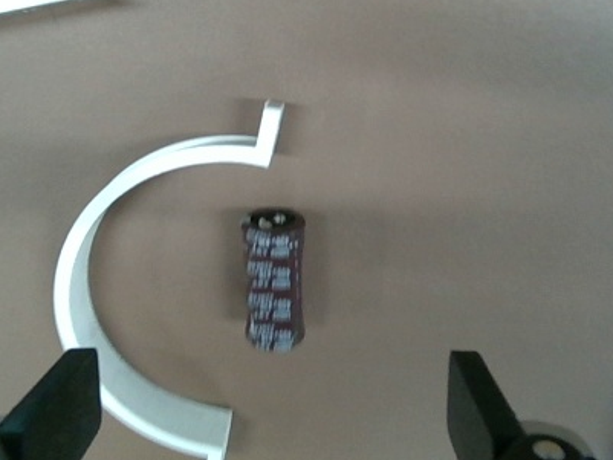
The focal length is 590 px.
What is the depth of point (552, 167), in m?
0.283
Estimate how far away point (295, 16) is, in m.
0.260
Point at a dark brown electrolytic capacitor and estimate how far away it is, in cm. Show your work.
Pixel: (272, 233)
Opposite edges: (273, 208), (273, 350)
Size in pixels = 350 − 208 = 142 px
Actual size ≈ 6.7 cm
Depth = focal length × actual size / size in pixels = 590 × 6.7 / 142 = 27.8 cm
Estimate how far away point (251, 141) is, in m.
0.268
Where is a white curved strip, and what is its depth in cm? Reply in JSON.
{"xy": [188, 427], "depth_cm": 30.4}
